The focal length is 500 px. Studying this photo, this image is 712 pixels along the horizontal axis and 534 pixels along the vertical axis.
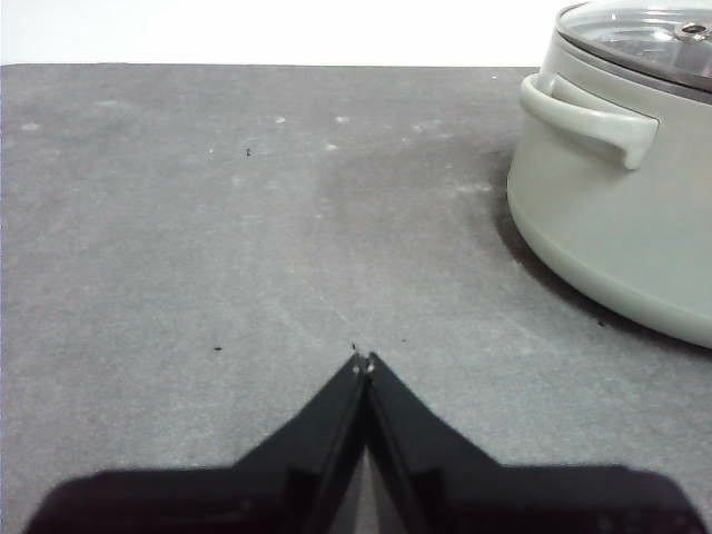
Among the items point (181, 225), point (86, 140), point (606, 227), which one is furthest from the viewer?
point (86, 140)

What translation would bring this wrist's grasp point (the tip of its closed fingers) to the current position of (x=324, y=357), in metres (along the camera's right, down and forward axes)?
(-0.021, 0.021, 0.136)

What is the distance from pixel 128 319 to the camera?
0.934 ft

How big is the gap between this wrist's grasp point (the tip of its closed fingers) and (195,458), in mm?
127

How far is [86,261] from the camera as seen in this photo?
0.32 m

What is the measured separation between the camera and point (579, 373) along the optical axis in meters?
0.27

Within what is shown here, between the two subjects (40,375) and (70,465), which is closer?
(70,465)

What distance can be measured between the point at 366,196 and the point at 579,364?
0.684ft

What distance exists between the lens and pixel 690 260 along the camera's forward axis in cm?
24.0

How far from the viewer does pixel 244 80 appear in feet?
2.06

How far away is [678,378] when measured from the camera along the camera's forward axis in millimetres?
267

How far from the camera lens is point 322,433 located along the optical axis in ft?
0.29

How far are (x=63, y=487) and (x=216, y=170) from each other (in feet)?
1.32

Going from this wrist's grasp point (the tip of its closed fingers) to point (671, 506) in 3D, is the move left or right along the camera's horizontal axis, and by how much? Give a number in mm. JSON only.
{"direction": "right", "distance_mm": 32}

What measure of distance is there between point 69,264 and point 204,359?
0.421 ft

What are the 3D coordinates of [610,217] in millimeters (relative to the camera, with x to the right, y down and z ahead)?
(126, -26, 261)

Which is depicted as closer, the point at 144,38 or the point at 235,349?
the point at 235,349

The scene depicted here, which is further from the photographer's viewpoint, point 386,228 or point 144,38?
point 144,38

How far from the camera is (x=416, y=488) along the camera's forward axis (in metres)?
0.07

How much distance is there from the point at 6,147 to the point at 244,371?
0.36 metres

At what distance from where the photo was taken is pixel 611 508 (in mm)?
52

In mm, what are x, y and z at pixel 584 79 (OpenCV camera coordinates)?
(111, -95, 255)

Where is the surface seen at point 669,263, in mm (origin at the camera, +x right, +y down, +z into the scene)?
(148, -2, 247)

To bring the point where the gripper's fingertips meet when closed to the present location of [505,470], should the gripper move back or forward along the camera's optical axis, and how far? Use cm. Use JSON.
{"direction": "back", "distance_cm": 7.6}

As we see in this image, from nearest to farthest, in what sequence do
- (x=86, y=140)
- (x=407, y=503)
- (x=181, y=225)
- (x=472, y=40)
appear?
1. (x=407, y=503)
2. (x=181, y=225)
3. (x=86, y=140)
4. (x=472, y=40)

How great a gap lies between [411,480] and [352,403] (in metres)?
0.03

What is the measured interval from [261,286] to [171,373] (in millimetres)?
78
